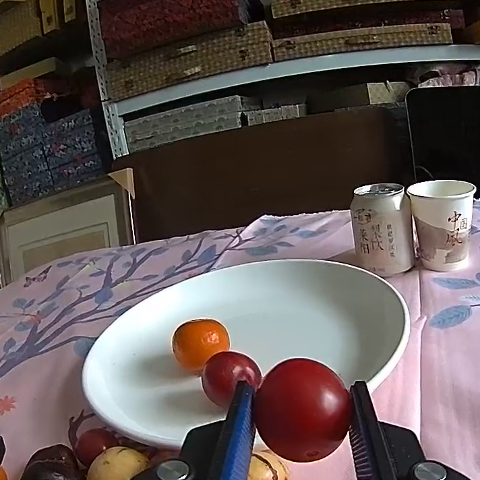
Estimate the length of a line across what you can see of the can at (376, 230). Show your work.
True size ≈ 6.0 cm
Edges: (353, 234), (410, 226)
Apparent size = √((410 − 353)² + (234 − 226)²) = 58 px
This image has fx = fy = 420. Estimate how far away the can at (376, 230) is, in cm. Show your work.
Distance = focal length × true size ÷ apparent size = 420 × 6.0 ÷ 58 = 43.4 cm
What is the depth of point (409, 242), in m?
0.42
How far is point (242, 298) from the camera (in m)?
0.41
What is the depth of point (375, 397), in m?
0.27
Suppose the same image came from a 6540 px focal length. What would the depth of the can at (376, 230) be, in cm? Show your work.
Distance = focal length × true size ÷ apparent size = 6540 × 6.0 ÷ 58 = 676.6 cm
